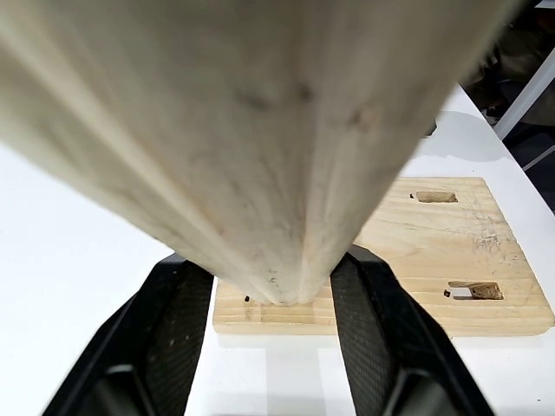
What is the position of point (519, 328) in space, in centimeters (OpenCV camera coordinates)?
(15.2, 6.4, 16.4)

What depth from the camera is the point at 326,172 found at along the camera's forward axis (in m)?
0.04

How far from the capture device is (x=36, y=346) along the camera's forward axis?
0.20m

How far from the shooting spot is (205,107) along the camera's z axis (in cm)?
3.4

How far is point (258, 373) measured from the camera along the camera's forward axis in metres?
0.19

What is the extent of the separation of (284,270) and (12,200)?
0.34 m

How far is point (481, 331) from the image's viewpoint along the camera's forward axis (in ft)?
0.51

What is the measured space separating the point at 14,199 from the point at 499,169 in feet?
1.73

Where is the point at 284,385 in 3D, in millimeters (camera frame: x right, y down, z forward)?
(5, 110, 184)

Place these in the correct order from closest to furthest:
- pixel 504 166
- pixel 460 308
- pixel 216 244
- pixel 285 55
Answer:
pixel 285 55
pixel 216 244
pixel 460 308
pixel 504 166

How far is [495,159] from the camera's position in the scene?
31.4 centimetres

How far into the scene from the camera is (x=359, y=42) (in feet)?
0.10

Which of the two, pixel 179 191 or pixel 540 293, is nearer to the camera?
pixel 179 191

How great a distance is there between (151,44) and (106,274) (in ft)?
0.81

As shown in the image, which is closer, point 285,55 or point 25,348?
point 285,55

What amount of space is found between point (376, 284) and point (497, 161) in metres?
0.35

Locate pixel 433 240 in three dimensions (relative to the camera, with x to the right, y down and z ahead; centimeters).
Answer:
(10.4, 0.9, 17.6)

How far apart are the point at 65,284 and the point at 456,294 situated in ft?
0.96

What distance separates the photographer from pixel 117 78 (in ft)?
0.10

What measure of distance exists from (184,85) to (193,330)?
0.208 feet

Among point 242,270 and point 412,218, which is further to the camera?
point 412,218

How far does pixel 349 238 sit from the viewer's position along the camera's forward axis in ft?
0.20

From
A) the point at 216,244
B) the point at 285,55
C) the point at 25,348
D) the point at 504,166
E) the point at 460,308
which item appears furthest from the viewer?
the point at 504,166
